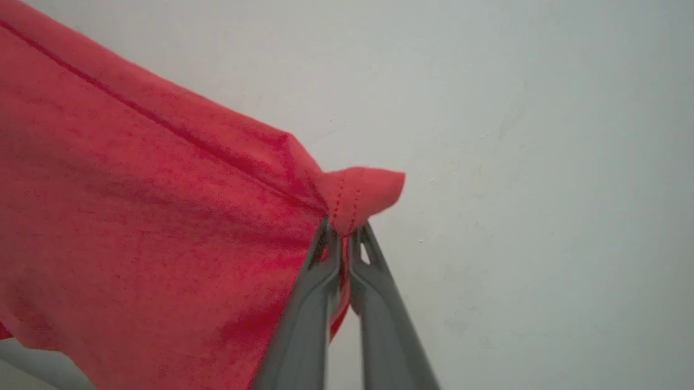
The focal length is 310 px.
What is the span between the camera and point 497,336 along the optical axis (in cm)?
29.2

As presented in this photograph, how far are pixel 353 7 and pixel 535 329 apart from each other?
349mm

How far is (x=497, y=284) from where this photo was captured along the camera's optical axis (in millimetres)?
274

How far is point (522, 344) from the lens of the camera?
0.29 m

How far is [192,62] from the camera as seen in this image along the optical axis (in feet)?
0.97

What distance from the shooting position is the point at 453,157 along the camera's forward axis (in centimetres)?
28.9

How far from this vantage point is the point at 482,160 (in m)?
0.29

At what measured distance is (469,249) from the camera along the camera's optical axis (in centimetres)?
26.8

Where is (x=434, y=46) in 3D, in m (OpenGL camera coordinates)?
(0.083, 0.140, -0.285)

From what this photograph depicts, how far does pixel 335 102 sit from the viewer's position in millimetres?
295

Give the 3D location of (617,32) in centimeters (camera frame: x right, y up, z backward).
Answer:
(24.7, 14.9, -26.6)

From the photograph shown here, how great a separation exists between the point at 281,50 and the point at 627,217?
1.214 feet

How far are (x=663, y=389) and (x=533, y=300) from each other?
18.3 cm

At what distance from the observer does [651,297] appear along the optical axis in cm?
27.5

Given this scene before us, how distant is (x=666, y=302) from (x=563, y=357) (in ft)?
0.35

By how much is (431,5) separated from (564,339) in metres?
0.34

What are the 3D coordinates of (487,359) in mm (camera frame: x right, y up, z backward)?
(138, -161, -303)

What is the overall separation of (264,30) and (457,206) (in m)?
0.25
